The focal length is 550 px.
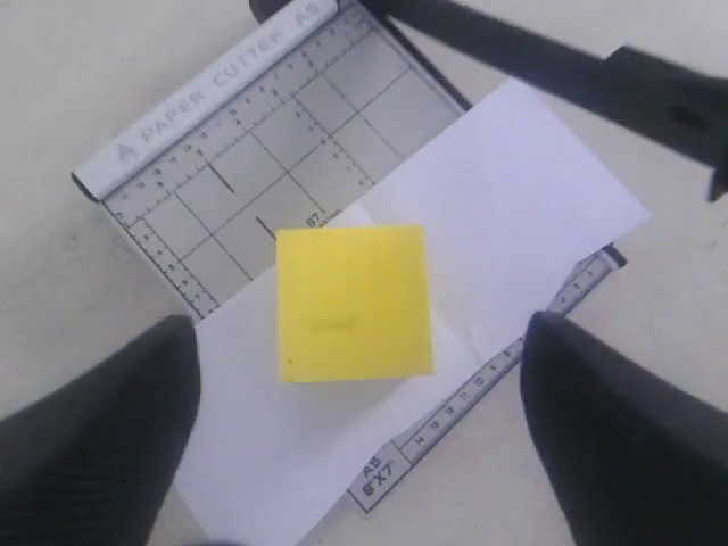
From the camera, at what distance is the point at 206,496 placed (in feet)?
0.830

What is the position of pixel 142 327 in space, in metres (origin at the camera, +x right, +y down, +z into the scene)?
(-0.119, 0.044, 0.307)

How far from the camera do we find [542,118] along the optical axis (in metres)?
0.307

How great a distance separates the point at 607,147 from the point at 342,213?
7.10 inches

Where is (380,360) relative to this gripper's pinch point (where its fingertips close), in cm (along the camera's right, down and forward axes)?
(1.0, 1.5, 9.3)

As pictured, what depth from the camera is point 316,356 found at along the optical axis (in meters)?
0.213

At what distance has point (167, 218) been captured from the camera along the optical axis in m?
0.284

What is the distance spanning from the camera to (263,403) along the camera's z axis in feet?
0.873

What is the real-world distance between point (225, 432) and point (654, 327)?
9.73 inches

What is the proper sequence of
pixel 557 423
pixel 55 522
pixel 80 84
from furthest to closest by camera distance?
pixel 80 84 > pixel 557 423 > pixel 55 522

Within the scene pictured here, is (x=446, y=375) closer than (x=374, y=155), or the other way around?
(x=446, y=375)

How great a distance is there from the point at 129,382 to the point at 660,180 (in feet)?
1.133

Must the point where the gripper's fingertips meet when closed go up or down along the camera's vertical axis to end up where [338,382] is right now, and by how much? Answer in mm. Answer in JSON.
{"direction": "down", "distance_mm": 38}

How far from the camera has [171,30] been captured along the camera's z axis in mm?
350

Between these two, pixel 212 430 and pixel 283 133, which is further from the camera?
pixel 283 133

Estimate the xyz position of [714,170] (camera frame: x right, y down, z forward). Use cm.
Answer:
(12.8, -2.8, 19.7)

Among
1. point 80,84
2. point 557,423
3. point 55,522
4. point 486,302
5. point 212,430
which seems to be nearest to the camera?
point 55,522

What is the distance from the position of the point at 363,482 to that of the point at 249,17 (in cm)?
28.5

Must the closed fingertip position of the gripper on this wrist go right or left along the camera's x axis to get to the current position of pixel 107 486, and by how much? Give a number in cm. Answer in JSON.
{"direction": "left", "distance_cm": 3.6}

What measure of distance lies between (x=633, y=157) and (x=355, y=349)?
238mm

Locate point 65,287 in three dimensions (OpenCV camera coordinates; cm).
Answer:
(-16.3, 2.2, 31.0)

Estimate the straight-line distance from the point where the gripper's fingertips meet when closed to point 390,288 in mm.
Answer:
101

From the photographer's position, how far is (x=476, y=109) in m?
0.305

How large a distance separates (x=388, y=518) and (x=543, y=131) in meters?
0.224

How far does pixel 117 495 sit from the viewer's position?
0.278 feet

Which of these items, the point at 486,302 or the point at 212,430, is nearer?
the point at 212,430

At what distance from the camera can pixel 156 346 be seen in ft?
0.343
